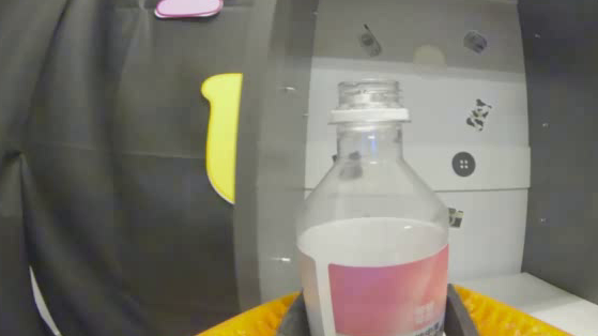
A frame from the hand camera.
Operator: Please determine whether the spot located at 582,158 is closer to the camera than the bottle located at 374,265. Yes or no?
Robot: no
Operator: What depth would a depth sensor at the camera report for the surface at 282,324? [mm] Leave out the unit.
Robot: 120
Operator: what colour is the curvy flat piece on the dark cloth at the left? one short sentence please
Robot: it's yellow with a pale edge.
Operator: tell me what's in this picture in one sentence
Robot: a clear plastic bottle with no cap and a pinkish label stands up close in front of a pale panel with small stickers or prints on it, with dark cloth to the left and something orange-yellow at the bottom.
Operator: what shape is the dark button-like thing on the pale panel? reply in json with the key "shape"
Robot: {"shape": "round"}
